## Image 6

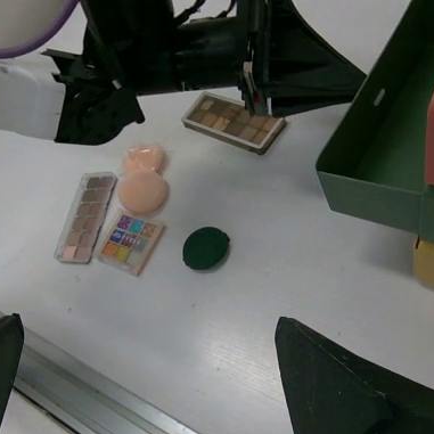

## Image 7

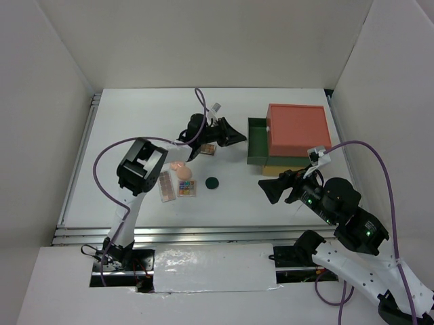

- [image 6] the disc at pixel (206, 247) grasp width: 5.3 centimeters.
